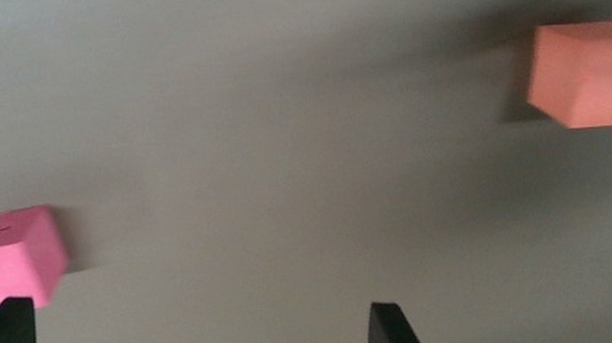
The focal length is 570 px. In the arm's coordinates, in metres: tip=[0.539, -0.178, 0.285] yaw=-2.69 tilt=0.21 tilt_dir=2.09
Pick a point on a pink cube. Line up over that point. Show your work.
Pink cube: pixel (7, 257)
Spot straight below the gripper: (219, 89)
Gap right in the image ≈ -0.161 m
Gap up in the image ≈ -0.113 m
Image right, in the arm's axes = (cos(yaw), sin(yaw)) = (cos(-2.69), sin(-2.69)) = (-0.900, -0.436)
Image up, in the arm's axes = (-sin(yaw), cos(yaw)) = (0.436, -0.900)
Move = gap right · image right + gap up · image up = -0.161 · (-0.900, -0.436) + (-0.113) · (0.436, -0.900) = (0.096, 0.172) m
New position = tip + move = (0.539, -0.178) + (0.096, 0.172) = (0.635, -0.006) m
Distance to move = √(0.096² + 0.172²) = 0.197 m
Lined up before moving (within 0.02 m)? 0.197 ≥ 0.02, so no
